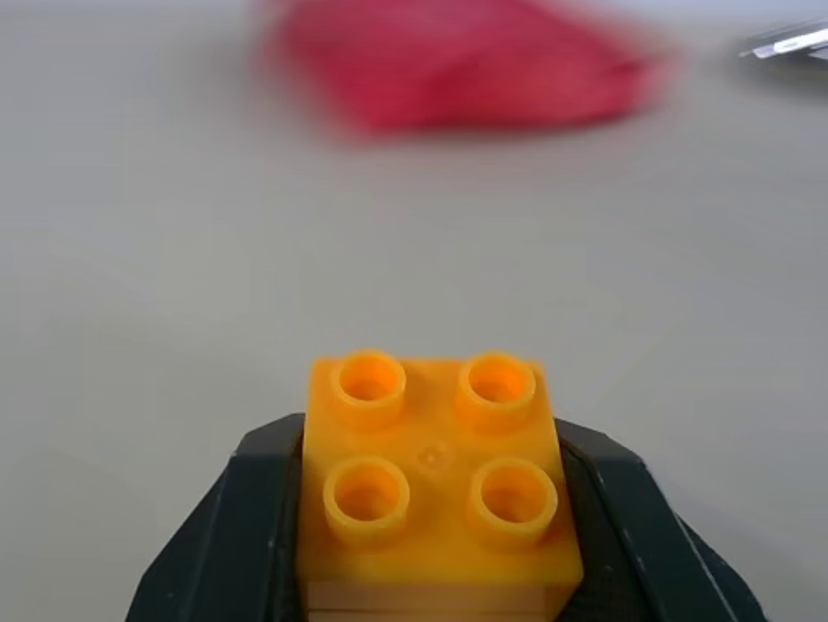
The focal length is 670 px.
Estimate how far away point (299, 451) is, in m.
0.084
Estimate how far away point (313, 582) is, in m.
0.073
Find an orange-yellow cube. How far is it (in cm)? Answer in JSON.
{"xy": [435, 511], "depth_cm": 7.7}
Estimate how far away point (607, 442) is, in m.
0.083
